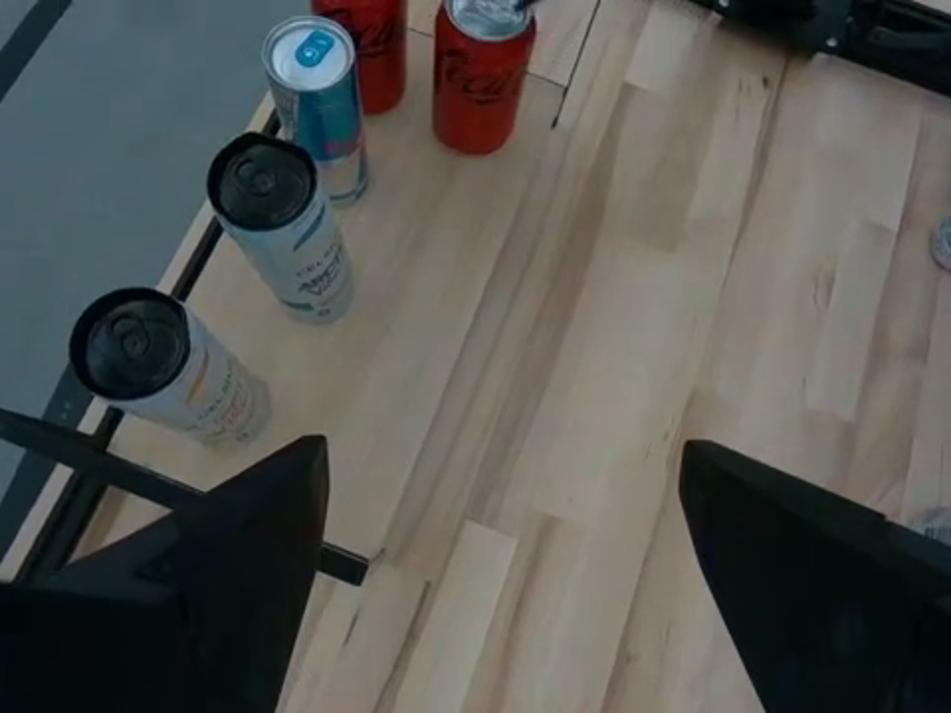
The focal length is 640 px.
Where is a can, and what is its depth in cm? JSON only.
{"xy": [308, 52], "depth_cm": 36.6}
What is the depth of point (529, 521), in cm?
48.1
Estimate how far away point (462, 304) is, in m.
0.476
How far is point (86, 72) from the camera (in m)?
1.475
